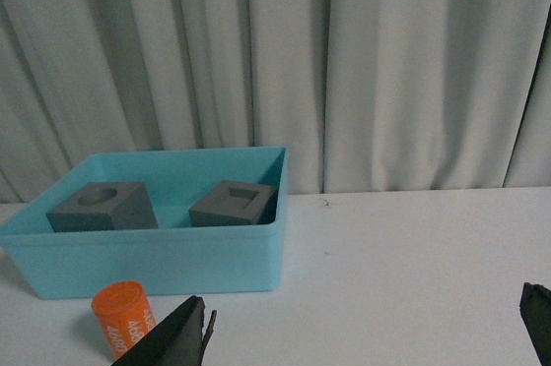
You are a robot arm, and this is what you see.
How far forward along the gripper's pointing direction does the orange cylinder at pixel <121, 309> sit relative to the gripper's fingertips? 7.2 in forward.
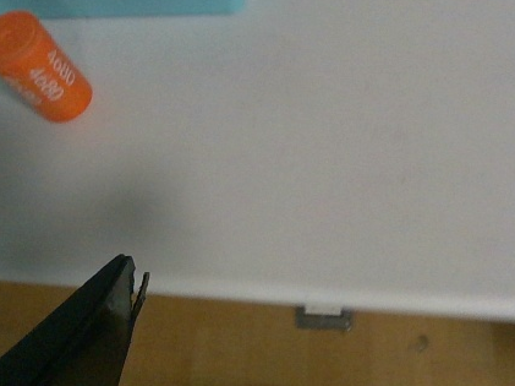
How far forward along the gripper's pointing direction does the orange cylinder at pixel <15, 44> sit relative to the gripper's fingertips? 9.3 in forward.
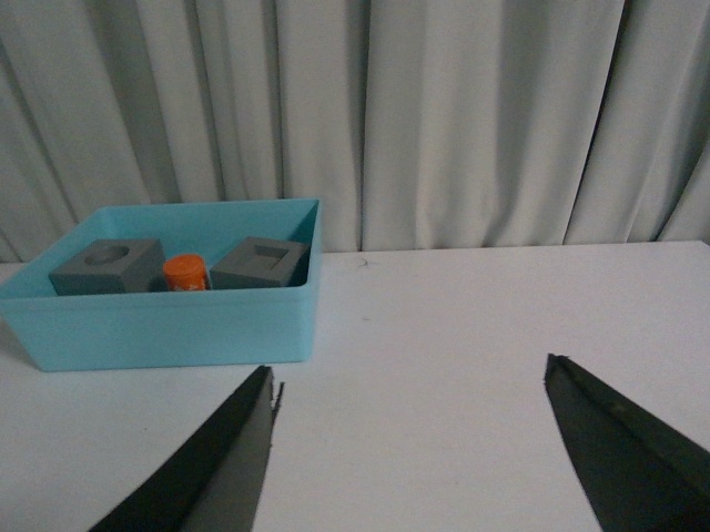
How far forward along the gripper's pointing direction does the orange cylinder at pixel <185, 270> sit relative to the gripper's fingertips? 14.0 in forward.
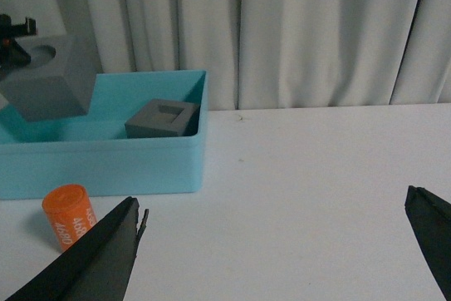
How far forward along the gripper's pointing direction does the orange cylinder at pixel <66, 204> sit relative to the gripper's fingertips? 7.4 in forward.
